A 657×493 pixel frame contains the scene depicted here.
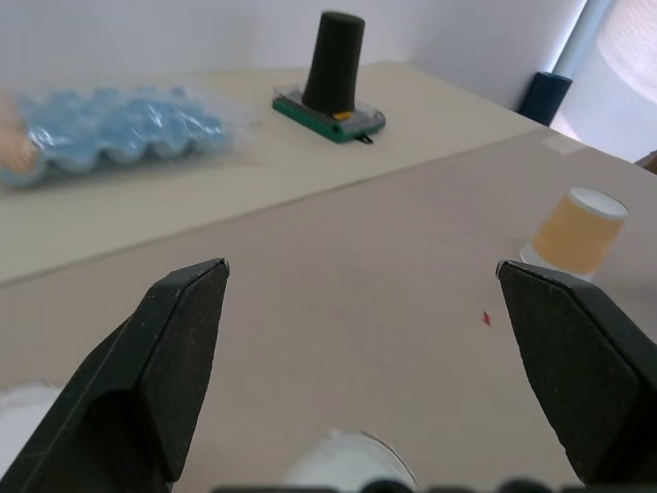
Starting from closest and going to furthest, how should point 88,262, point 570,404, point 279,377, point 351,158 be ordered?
point 570,404 < point 279,377 < point 88,262 < point 351,158

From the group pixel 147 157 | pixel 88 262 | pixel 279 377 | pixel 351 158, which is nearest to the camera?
pixel 279 377

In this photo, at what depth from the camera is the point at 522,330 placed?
0.301 ft

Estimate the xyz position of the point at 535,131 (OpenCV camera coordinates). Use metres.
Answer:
(0.401, -0.224, 0.778)

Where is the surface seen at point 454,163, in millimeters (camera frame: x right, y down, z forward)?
(180, -119, 577)

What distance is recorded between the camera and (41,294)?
27.4cm

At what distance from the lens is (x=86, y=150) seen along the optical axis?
1.190ft

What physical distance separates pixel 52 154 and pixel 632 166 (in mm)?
885

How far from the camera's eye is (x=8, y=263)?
28.9 centimetres

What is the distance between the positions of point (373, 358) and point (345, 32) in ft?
1.426

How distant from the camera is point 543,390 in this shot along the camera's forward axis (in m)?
0.081

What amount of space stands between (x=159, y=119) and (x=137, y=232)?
0.444 feet

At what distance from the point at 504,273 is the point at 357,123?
0.506m

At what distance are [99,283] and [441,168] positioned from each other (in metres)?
0.436

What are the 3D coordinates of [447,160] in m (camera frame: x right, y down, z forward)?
(0.170, -0.124, 0.579)

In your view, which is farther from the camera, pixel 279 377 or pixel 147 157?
pixel 147 157

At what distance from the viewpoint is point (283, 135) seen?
21.54 inches

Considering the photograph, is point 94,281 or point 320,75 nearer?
point 94,281

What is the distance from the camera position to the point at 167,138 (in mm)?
408

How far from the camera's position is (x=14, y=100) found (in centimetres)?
39.8

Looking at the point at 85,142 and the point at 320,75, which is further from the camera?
the point at 320,75

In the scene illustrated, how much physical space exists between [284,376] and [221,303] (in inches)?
6.74

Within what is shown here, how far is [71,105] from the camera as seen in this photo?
0.401 m
